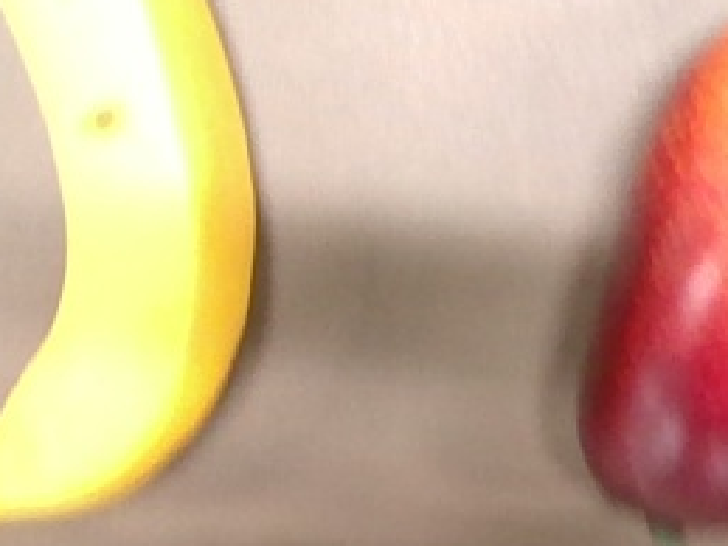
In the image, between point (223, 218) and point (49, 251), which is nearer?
point (223, 218)

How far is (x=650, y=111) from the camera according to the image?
0.793ft

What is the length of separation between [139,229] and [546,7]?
10.0cm

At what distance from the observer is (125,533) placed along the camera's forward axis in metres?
0.270

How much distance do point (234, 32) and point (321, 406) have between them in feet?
0.290

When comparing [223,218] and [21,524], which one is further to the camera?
[21,524]

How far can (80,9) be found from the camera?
216mm

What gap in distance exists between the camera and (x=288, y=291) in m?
0.256

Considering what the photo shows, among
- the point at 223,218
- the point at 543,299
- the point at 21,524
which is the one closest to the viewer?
the point at 223,218

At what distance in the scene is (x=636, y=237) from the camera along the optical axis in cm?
21.6

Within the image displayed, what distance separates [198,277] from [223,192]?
0.74 inches

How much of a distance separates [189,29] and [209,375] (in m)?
0.073

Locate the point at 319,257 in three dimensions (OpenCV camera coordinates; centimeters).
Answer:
(-1.0, -0.3, 25.4)

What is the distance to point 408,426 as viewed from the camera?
0.259m

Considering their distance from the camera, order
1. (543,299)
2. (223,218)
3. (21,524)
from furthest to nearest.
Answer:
(21,524) > (543,299) > (223,218)

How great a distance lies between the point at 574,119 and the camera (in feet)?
0.799

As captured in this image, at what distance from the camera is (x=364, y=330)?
25.6 cm

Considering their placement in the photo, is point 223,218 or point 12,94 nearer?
point 223,218

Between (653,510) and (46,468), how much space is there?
129mm

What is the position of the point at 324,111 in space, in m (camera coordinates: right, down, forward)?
(-0.009, -0.036, 0.248)

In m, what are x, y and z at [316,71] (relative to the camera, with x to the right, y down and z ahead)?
(-0.011, -0.045, 0.247)

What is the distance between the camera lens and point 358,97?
247 mm

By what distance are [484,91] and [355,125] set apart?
30mm
